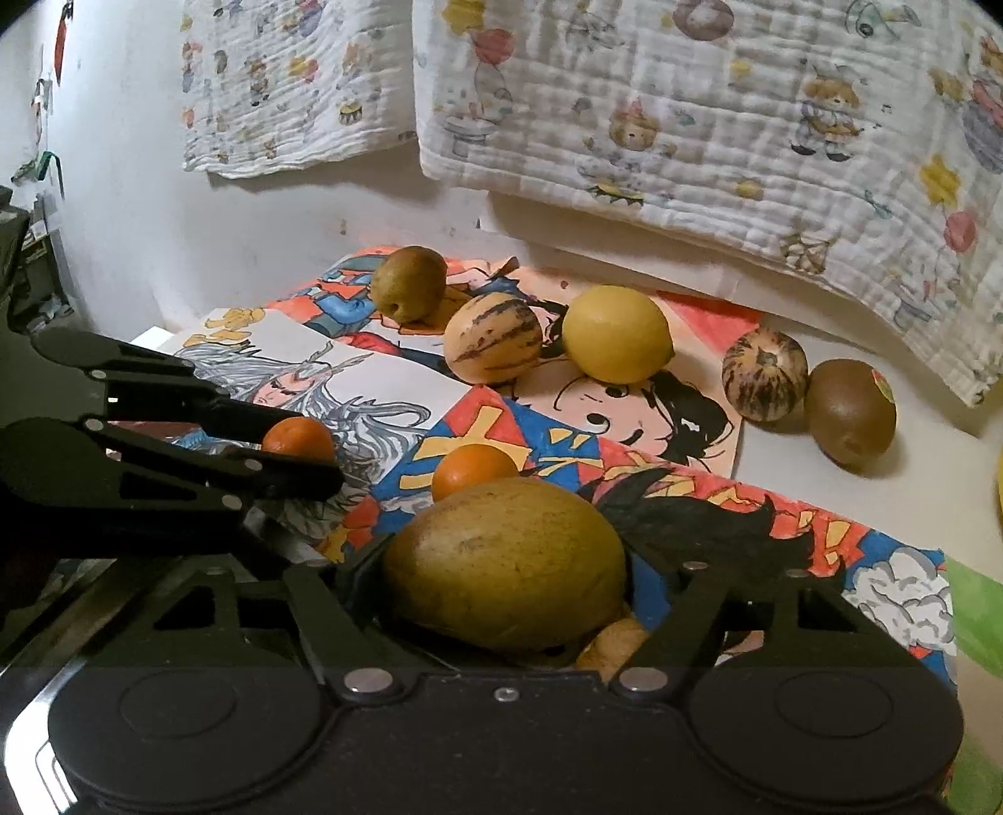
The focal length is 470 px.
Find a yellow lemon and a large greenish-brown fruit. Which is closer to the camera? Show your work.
Yellow lemon: pixel (618, 338), depth: about 23.7 cm
Large greenish-brown fruit: pixel (513, 564), depth: about 10.5 cm
Comparison: 10.5 < 23.7
Closer: large greenish-brown fruit
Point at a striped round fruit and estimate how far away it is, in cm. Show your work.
Pixel: (493, 340)
Edge pixels: (448, 364), (533, 314)
Apparent span = sqrt((533 - 448)^2 + (364 - 314)^2) = 99 px
Physical span: about 5.2 cm
Distance from the camera = focal length * physical span / apparent span = 470 * 5.2 / 99 = 24.7 cm
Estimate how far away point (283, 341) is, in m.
0.298
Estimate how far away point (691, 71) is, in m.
0.198
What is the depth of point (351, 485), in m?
0.202
